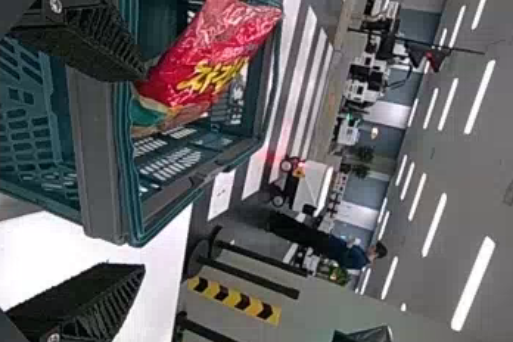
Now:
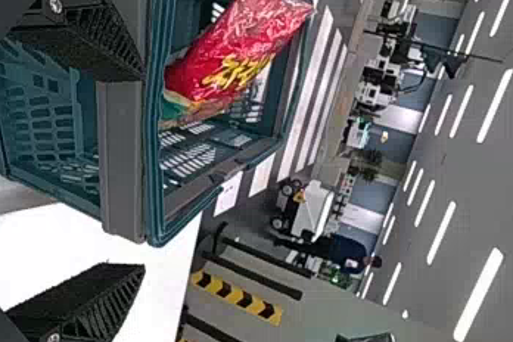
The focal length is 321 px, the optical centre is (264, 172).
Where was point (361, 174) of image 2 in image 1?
[354, 171]
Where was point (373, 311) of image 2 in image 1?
[372, 306]
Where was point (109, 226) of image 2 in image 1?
[91, 230]
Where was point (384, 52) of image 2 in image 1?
[369, 49]
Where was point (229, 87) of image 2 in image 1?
[205, 92]
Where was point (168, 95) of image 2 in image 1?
[145, 102]
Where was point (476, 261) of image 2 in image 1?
[470, 251]
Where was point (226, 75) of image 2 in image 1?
[200, 80]
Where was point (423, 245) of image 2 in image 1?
[418, 238]
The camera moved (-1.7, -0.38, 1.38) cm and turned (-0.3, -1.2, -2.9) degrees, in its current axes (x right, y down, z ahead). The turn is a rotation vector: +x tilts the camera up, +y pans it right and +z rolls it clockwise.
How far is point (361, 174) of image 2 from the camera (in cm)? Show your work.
Match in image 1: (354, 171)
Lens distortion: small
Corrected for the turn = (354, 171) rotated by (0.3, 1.2, 2.9) degrees = (361, 174)
Disparity in x = 361 - 361 = 0 px, too small to triangulate
Estimated depth ≈ 1429.9 cm
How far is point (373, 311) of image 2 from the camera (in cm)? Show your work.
Match in image 1: (372, 306)
Lens distortion: small
Corrected for the turn = (372, 306) rotated by (0.3, 1.2, 2.9) degrees = (372, 310)
Disparity in x = 372 - 373 = -1 px, too small to triangulate
Estimated depth ≈ 279.7 cm
